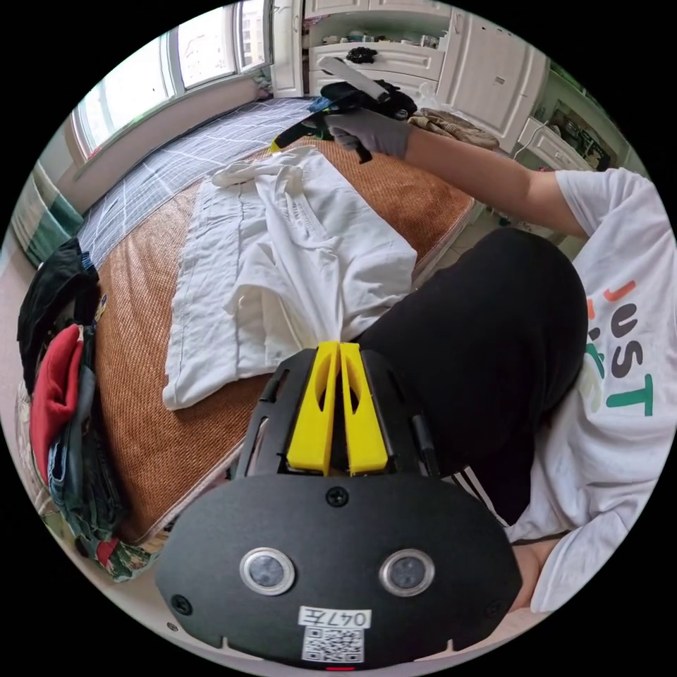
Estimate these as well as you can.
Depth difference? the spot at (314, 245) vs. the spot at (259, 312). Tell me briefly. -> Around 8.8 centimeters, I think.
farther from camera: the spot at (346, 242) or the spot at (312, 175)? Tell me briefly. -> The spot at (312, 175), by depth.
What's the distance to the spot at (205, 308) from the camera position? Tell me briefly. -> Estimated at 55.9 centimeters.
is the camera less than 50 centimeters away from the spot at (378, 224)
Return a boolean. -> False
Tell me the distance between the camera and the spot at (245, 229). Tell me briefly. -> Depth: 69.8 centimeters.
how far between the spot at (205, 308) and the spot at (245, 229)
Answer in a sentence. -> They're about 39.2 centimeters apart.
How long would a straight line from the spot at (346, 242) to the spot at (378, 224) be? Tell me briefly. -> 17.7 centimeters
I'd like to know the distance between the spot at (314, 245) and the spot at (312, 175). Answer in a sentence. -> It's about 62.2 centimeters.
